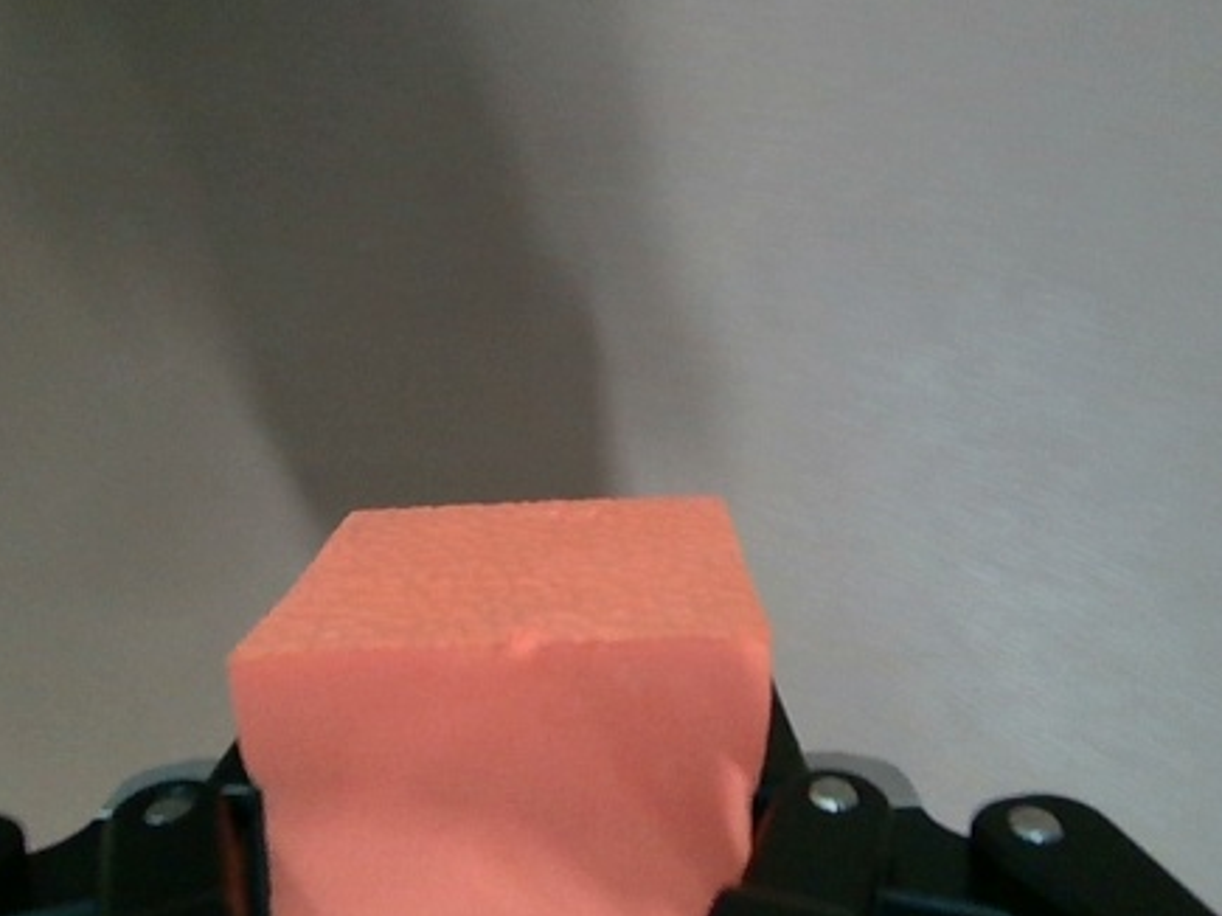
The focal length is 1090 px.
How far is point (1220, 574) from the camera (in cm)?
22.6
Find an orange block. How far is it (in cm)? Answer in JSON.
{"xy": [504, 701], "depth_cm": 11.2}
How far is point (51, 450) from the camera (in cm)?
24.3
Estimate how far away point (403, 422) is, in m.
0.235
